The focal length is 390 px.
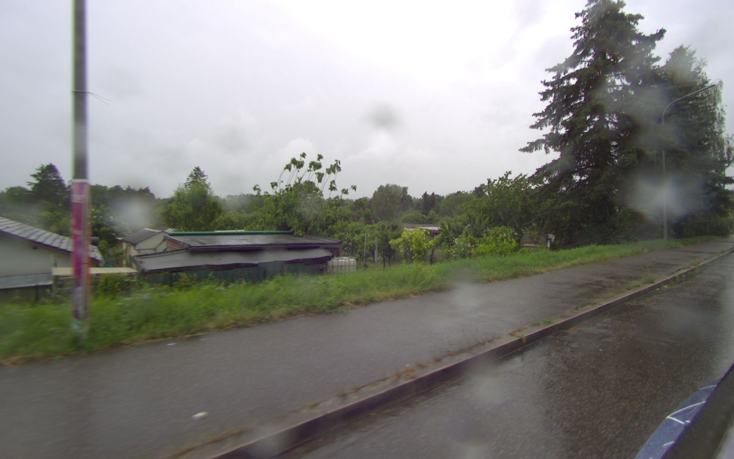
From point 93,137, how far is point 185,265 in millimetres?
6675

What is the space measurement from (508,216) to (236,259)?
27192 mm

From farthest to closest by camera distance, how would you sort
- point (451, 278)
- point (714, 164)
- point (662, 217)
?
point (714, 164) > point (662, 217) > point (451, 278)

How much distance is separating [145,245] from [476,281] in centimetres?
2377

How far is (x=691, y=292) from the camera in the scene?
873cm

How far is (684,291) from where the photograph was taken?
8.87 meters

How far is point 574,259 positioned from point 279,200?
12063 millimetres

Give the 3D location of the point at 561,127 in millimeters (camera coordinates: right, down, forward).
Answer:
(12197, -6142, 24629)

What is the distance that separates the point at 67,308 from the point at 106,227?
29.0 m

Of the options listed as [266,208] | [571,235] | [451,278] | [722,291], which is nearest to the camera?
[451,278]

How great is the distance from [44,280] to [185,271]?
2.86m

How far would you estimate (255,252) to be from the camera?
12264 millimetres

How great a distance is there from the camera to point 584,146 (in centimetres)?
2062

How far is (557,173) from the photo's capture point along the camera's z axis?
21.8m

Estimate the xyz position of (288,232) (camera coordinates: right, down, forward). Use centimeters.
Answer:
(-335, 11, 1658)

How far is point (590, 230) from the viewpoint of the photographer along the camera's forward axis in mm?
23001

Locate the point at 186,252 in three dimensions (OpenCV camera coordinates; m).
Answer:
(-5.21, 0.64, 11.29)

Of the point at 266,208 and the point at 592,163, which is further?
the point at 592,163

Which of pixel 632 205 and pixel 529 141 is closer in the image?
pixel 529 141

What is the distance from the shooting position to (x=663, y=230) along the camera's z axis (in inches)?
1045

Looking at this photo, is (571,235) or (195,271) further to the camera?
(571,235)

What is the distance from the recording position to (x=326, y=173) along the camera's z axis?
19346 mm

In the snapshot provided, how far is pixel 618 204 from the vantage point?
26242mm
